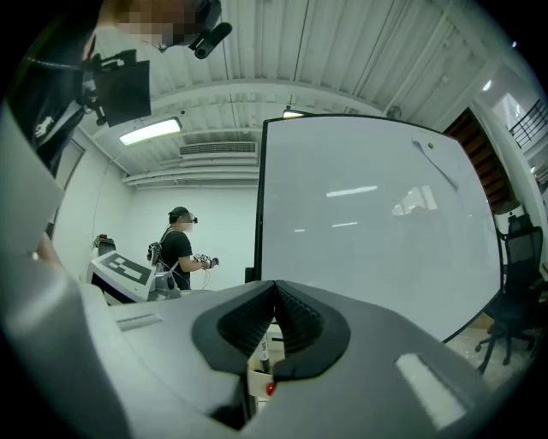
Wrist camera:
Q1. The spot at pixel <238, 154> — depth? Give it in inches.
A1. It's about 71.2 inches away.

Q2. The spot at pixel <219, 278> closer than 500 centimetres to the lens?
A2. Yes

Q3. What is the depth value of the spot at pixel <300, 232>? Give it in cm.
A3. 32.1 centimetres, roughly.

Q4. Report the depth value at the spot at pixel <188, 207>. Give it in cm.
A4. I'd estimate 227.0 centimetres.

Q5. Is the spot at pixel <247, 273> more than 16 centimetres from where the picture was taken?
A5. Yes

